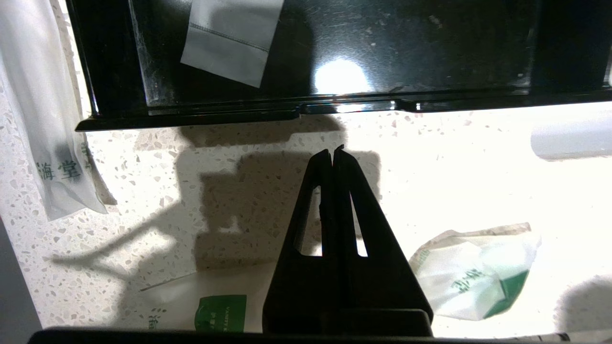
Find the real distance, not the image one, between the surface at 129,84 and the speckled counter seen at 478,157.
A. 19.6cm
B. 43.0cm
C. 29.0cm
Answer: A
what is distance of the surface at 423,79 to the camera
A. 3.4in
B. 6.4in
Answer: B
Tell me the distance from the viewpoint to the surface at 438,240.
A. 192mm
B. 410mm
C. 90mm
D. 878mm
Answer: A
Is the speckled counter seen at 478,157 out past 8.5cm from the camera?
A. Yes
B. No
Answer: A
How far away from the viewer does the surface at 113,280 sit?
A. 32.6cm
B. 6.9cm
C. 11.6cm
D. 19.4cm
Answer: D
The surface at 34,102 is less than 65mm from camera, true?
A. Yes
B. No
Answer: B
